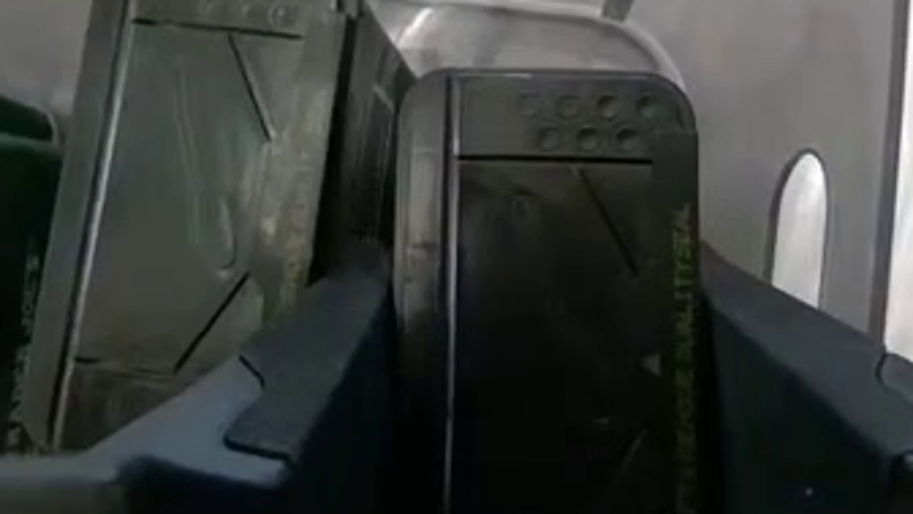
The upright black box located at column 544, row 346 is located 2.5 centimeters from the end effector's fingertips.
